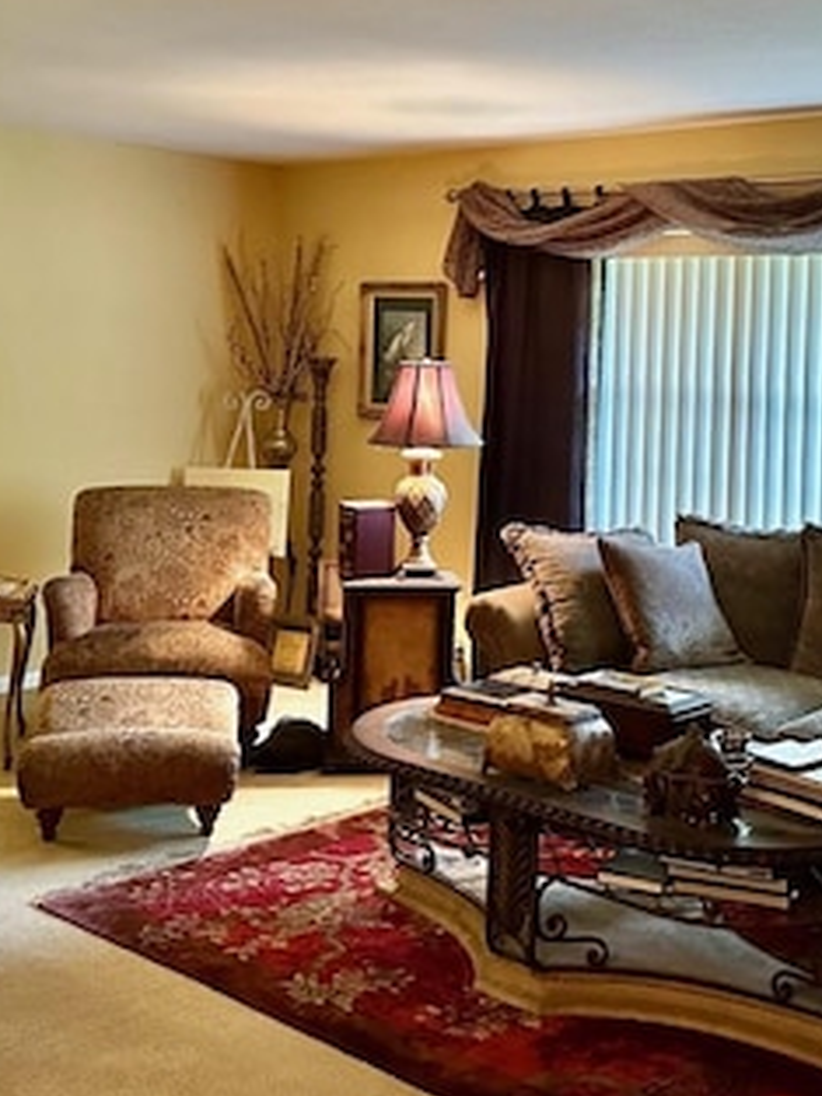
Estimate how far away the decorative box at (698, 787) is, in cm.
328.9
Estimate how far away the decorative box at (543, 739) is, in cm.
353.7
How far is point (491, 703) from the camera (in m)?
3.96
